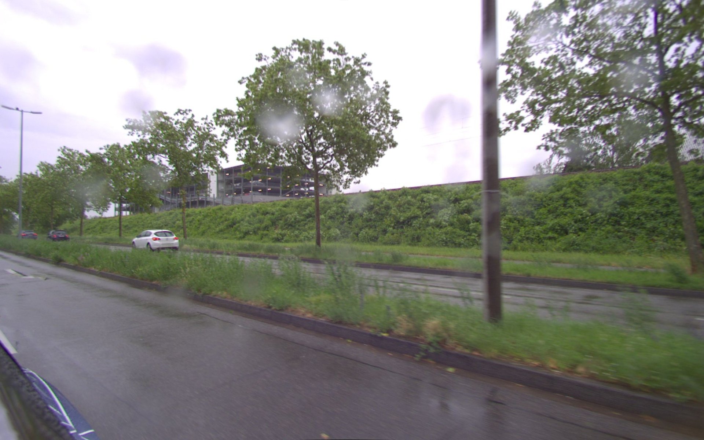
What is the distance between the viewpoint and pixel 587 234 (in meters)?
21.8

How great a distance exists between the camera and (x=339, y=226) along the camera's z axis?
36362 mm

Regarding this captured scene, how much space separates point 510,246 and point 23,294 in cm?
2318

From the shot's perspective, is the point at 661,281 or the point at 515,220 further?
the point at 515,220

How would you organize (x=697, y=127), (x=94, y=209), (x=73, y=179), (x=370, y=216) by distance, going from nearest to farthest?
(x=697, y=127)
(x=370, y=216)
(x=73, y=179)
(x=94, y=209)

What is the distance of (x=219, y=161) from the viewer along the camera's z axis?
30.4 m

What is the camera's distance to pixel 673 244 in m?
18.3

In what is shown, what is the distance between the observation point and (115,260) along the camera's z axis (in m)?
11.9

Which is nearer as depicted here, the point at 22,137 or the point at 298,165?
the point at 298,165

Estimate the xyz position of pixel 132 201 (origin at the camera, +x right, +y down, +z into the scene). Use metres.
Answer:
(-21.92, -1.69, 37.50)

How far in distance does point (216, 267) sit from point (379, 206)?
28.4 metres

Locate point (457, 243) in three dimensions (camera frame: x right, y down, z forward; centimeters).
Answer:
(766, 165, 2522)

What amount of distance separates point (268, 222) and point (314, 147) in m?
25.5

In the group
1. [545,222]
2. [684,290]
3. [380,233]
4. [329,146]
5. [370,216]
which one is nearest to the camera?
[684,290]

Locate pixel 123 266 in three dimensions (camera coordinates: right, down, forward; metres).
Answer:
(-6.86, 1.43, 11.23)

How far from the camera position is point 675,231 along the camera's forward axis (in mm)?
19502

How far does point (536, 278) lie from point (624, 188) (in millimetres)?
18882

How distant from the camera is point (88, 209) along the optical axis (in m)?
51.6

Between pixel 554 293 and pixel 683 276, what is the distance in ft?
9.22

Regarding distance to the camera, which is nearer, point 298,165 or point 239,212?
point 298,165

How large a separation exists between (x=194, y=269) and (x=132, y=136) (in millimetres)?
24976

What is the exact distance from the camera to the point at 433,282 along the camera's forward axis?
43.0 feet

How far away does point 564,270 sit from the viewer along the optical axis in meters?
11.9
